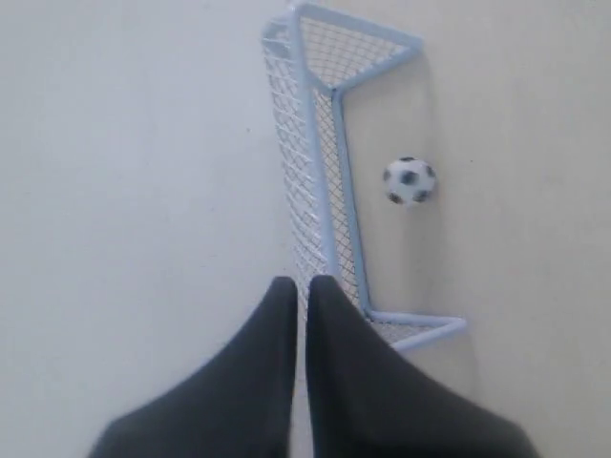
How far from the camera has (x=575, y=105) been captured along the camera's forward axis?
261mm

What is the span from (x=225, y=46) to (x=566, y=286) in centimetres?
29.8

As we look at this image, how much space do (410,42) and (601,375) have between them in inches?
9.38

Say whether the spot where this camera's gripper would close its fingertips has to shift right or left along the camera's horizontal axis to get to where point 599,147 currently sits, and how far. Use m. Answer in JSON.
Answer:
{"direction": "right", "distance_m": 0.156}

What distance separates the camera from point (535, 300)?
28.6cm

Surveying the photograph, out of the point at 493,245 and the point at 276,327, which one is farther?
the point at 493,245

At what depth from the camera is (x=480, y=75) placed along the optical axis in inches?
11.79

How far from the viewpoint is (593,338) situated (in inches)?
10.39

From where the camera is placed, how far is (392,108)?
35.3cm

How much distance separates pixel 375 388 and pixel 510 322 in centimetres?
26.5

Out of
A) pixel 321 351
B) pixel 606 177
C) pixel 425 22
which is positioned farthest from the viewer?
pixel 425 22

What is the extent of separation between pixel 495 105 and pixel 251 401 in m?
0.279

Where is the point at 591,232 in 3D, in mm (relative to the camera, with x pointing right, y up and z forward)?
(158, -13, 260)

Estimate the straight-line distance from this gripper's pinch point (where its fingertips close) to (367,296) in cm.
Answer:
27.0

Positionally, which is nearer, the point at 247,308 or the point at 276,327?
the point at 276,327

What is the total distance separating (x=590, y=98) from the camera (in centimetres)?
25.5

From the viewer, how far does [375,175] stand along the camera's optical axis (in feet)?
1.217

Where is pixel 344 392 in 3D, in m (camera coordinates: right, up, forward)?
(0.006, -0.026, 0.066)

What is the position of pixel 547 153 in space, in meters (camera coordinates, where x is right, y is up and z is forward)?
(0.141, 0.032, 0.274)

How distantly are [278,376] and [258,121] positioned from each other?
31.5 centimetres

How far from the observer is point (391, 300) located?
368mm

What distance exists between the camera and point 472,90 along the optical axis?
0.305 m

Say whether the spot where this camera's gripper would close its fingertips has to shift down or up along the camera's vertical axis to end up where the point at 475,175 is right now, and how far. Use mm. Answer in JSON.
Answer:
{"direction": "up", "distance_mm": 53}

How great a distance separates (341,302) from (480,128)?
0.786ft

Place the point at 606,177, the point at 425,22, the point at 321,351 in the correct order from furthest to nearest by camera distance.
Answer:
the point at 425,22, the point at 606,177, the point at 321,351

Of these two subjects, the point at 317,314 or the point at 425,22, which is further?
the point at 425,22

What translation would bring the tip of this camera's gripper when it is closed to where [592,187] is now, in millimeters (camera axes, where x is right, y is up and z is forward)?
(155, 43, 138)
